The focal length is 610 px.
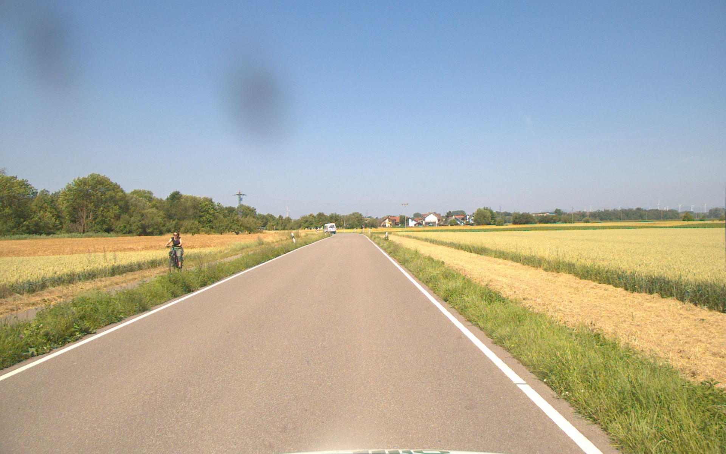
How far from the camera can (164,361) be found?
23.4ft

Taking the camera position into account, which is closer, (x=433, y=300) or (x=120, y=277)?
(x=433, y=300)

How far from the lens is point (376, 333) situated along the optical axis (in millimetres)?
8553

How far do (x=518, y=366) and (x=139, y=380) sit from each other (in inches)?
158

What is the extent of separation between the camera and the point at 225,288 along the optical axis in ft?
51.7

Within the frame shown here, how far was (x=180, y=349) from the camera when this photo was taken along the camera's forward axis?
780 cm

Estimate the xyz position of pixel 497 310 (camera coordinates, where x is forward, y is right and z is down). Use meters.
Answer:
(8.98, 1.89, 1.22)

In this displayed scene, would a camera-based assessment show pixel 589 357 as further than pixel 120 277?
No

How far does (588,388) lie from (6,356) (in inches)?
255

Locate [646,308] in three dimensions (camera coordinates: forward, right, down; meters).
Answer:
(14.09, 6.41, 1.88)

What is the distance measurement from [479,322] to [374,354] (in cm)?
285

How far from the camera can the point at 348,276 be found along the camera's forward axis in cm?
1772

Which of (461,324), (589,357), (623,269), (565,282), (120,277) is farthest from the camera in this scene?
(120,277)

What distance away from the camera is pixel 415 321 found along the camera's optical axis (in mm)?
9861

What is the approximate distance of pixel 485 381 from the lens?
611 centimetres

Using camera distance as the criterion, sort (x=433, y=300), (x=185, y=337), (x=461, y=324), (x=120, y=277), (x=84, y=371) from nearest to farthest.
(x=84, y=371) < (x=185, y=337) < (x=461, y=324) < (x=433, y=300) < (x=120, y=277)

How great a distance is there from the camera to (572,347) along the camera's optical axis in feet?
20.5

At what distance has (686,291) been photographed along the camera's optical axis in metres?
15.2

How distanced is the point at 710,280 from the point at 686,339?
5232mm

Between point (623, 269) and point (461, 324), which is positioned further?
point (623, 269)

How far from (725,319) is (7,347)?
12417mm

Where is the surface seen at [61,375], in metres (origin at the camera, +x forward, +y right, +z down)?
(6.64, -3.34, 1.58)

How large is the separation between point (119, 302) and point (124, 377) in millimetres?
5078
